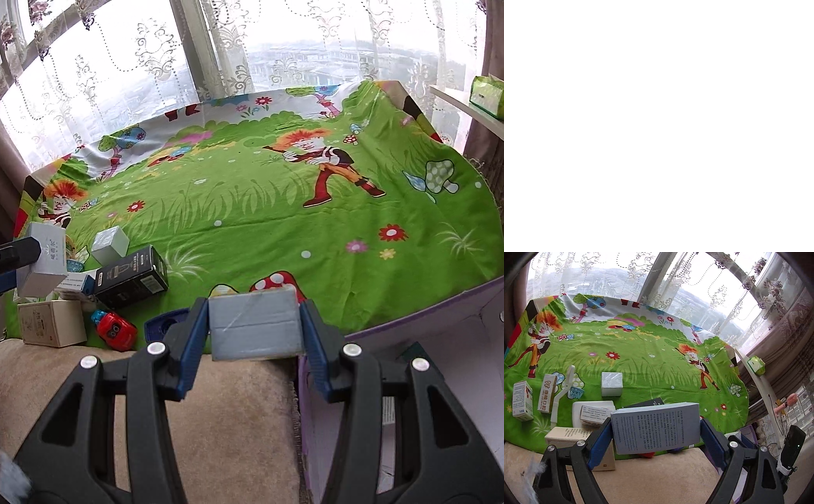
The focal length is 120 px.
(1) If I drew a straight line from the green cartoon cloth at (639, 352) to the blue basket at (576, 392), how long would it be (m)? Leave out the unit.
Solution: 0.230
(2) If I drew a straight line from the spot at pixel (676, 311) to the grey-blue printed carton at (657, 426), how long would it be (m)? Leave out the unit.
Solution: 0.682
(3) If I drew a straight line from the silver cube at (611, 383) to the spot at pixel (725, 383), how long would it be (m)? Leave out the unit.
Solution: 0.434
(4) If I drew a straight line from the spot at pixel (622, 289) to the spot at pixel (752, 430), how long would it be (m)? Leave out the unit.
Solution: 0.905
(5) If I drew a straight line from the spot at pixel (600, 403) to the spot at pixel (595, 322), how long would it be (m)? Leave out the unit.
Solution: 0.366
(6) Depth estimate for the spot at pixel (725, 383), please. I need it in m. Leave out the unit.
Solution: 0.443
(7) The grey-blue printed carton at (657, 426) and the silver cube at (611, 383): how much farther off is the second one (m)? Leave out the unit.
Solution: 0.124
